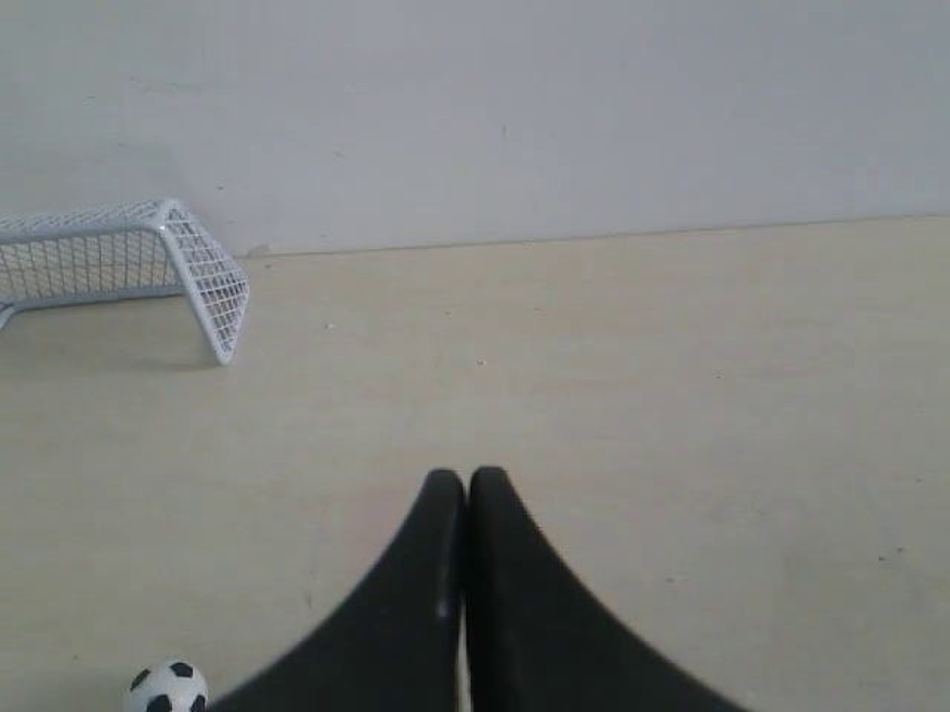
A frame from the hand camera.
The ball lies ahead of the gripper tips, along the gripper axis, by 151 mm.
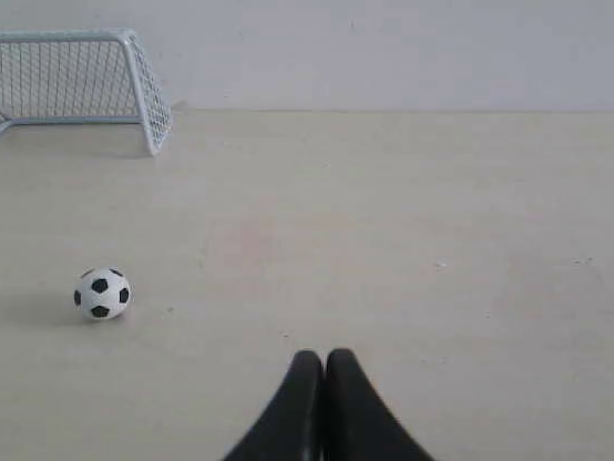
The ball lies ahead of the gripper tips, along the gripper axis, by 232 mm.
